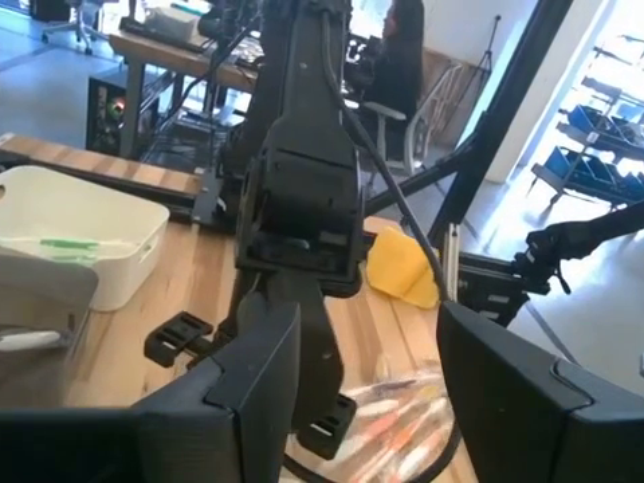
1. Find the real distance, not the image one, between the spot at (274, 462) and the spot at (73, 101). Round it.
about 138 inches
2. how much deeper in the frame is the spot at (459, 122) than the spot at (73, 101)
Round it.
about 65 inches
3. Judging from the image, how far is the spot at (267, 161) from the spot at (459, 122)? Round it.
about 188 inches
